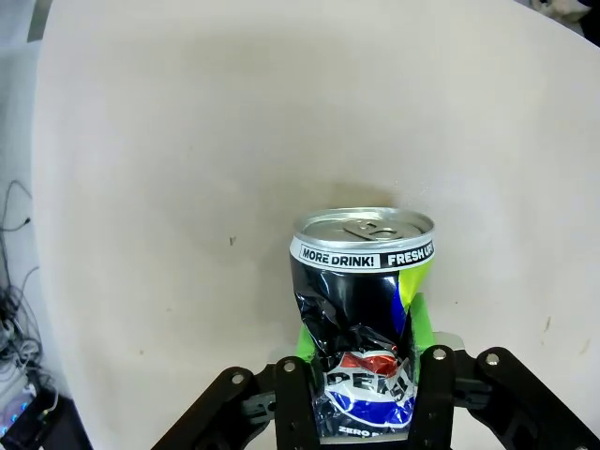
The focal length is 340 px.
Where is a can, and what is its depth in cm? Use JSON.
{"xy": [361, 260], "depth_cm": 10.5}
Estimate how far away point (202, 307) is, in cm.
17.2
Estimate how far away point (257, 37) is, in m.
0.134
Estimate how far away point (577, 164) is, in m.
0.139
